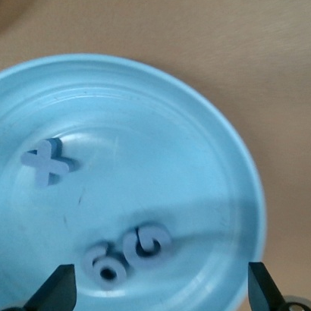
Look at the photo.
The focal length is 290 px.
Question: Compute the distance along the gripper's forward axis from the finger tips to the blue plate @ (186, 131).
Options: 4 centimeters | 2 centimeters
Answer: 2 centimeters

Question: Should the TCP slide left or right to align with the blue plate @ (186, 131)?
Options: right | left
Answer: right

